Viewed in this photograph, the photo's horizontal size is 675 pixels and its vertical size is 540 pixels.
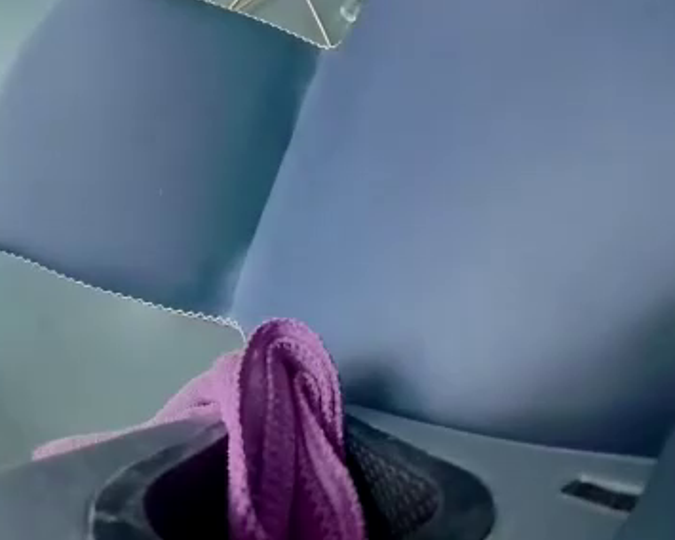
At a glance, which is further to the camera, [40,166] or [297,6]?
[297,6]

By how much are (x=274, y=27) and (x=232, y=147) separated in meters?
0.18

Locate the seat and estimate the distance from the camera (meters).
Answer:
(137, 147), 0.244 meters

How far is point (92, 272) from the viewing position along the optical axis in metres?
0.24

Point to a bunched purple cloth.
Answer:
(288, 432)

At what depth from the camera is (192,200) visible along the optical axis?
27.9 cm

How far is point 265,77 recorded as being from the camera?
301mm

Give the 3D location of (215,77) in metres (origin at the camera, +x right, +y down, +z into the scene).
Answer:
(-0.132, -0.225, 0.274)

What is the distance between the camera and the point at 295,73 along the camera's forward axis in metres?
0.32

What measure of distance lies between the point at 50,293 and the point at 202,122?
2.187 feet

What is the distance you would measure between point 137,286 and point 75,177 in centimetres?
13.8

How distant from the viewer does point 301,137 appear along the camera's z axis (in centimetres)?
30.4

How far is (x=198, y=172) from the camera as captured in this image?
0.28 m

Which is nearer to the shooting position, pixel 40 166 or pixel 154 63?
pixel 40 166

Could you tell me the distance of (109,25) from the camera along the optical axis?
205 millimetres

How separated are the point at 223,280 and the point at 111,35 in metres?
0.32

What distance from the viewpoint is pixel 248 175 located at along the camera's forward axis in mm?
303

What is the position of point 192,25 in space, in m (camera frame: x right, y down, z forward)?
(-0.159, -0.297, 0.253)
